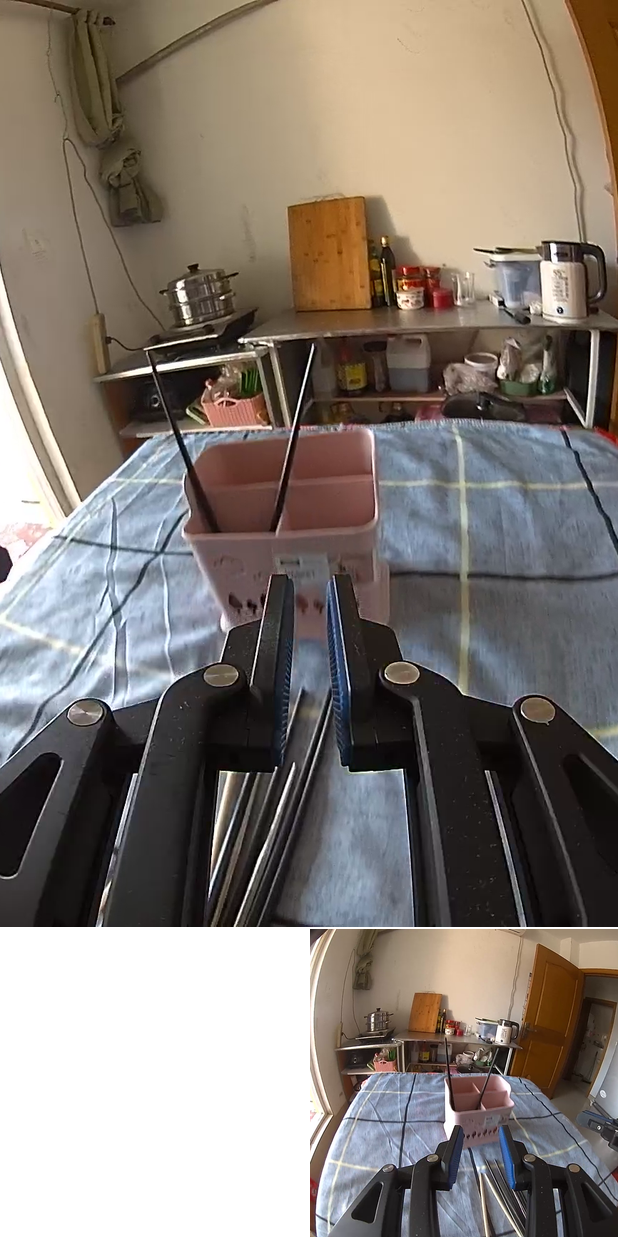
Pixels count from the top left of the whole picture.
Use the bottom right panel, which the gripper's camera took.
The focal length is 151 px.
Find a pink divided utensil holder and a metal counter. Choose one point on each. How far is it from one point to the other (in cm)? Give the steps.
Pink divided utensil holder: at (479, 1112), depth: about 30.3 cm
Metal counter: at (459, 1040), depth: about 128.6 cm
Gap across the image: about 53.4 cm
Depth gap = 128.6 - 30.3 = 98.3 cm
Straight-line distance = sqrt(gap across the image^2 + depth gap^2) = sqrt(53.4^2 + 98.3^2) = 111.9 cm
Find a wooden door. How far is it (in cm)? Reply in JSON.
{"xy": [550, 1022], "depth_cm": 144.4}
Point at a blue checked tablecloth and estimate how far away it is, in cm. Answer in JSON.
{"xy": [386, 1127], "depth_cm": 33.2}
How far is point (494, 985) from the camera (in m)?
1.419
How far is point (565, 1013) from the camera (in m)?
1.418
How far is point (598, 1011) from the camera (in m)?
2.243
